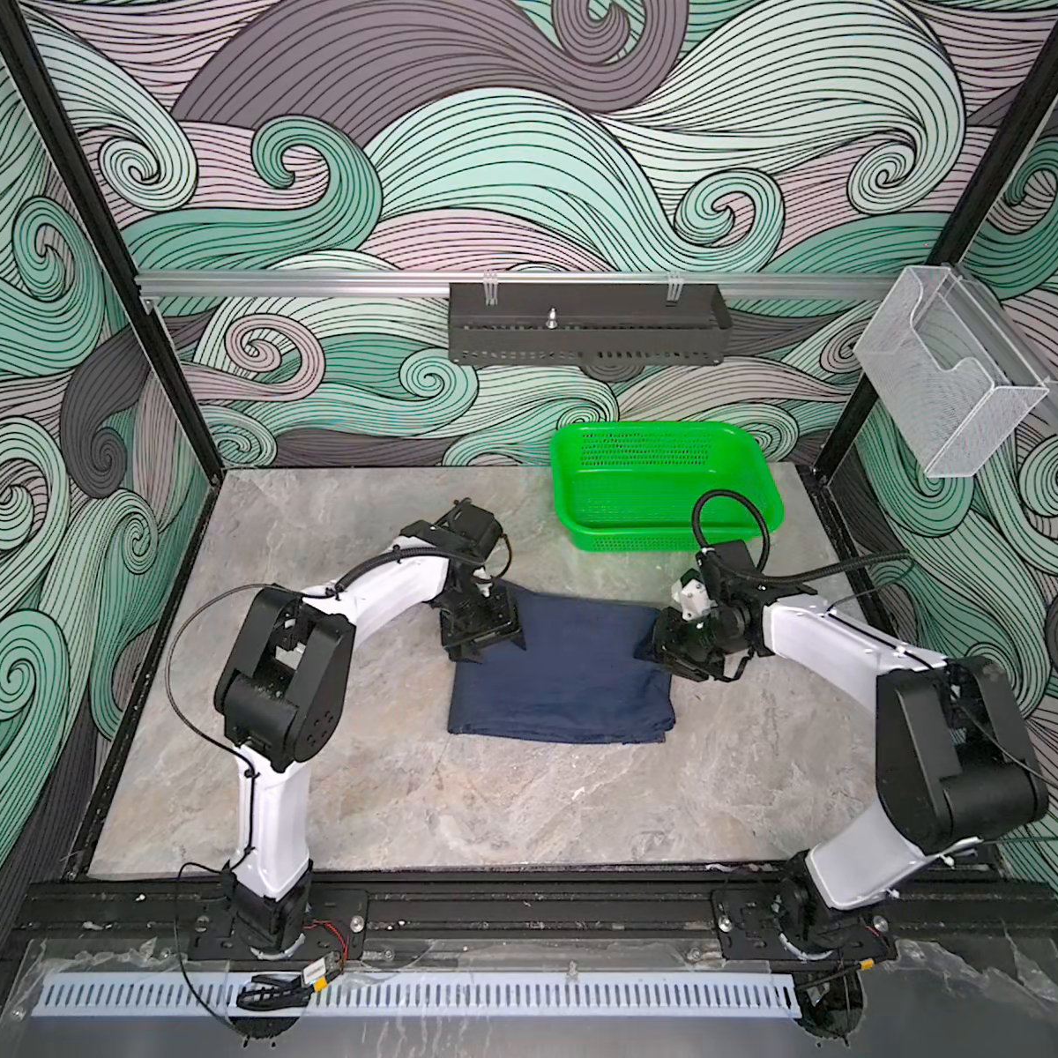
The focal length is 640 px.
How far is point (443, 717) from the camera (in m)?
0.918
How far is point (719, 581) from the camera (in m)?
0.762
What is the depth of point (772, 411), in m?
1.208
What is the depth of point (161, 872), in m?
0.790
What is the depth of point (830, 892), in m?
0.627
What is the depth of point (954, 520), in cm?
95.8
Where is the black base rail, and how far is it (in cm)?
(537, 918), 76.2 cm
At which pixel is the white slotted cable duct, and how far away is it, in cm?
(720, 994), 71.2 cm
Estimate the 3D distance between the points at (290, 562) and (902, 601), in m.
1.033
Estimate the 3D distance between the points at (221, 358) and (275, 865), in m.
0.828
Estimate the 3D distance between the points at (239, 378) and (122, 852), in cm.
74.8
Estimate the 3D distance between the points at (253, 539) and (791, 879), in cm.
94.2
